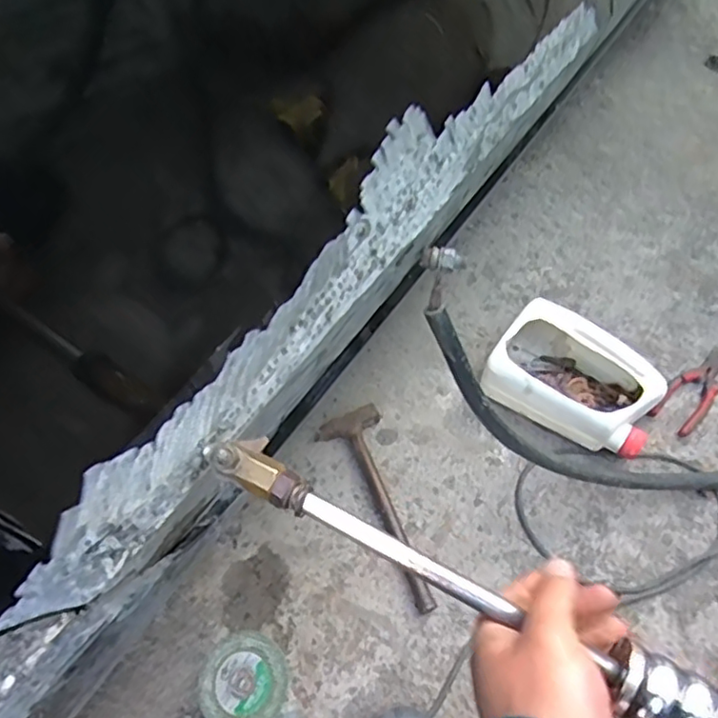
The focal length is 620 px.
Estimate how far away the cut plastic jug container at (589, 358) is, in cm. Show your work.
Opposite edges: (488, 355), (647, 438)
Physical size across the view ≈ 25.6 cm
Size in the image = √((647 − 488)² + (438 − 355)²) = 179 px
Distance from the camera = focal length × physical size ÷ size in the image = 620 × 25.6 ÷ 179 = 88.7 cm
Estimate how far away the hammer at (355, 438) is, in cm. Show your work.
Opposite edges: (325, 422), (436, 607)
Physical size across the view ≈ 29.0 cm
Size in the image = √((436 − 325)² + (607 − 422)²) = 216 px
Distance from the camera = focal length × physical size ÷ size in the image = 620 × 29.0 ÷ 216 = 83.2 cm
